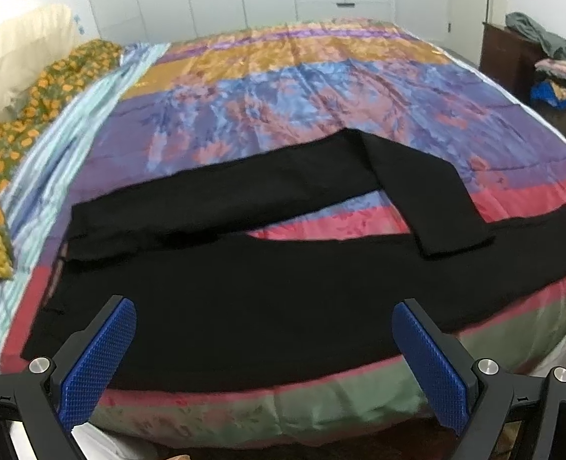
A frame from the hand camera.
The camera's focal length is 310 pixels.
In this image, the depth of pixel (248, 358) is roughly 0.33 meters.
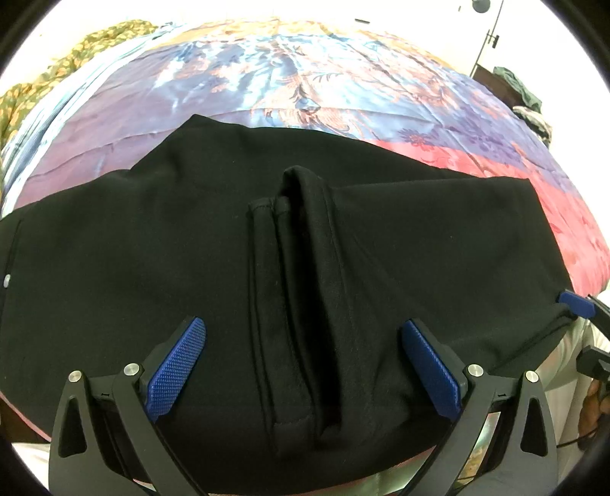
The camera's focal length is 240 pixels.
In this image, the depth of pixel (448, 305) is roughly 0.12 meters.
